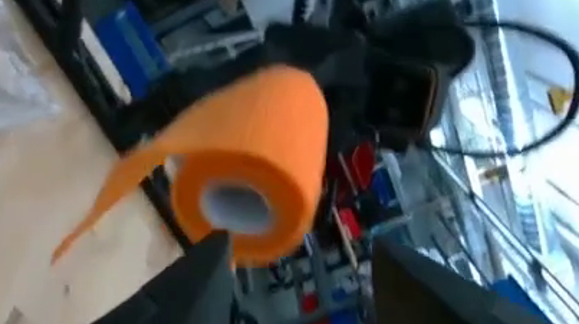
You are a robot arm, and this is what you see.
> How far away from the viewer does the surface at (540,264) sit? Report lengths in centimeters.
450cm.
> Checking: how far is the surface at (573,10) from the surface at (533,172)? Report lengths in centimeters.
182cm.
> What's the depth to the surface at (573,10)? Report lengths in centimeters.
336cm.
> Estimate how far from the lens the surface at (210,156) is. Report lengths in centimeters.
13cm.
> Please determine how far apart the surface at (540,264) and the surface at (210,156) are. Report lengths in centimeters.
507cm.
> From where this photo was taken, how far away is the surface at (326,316)? Report lengths in centimeters.
358cm.
> In this picture, how far from the camera is the surface at (548,278)? Report lengths in centimeters.
437cm.
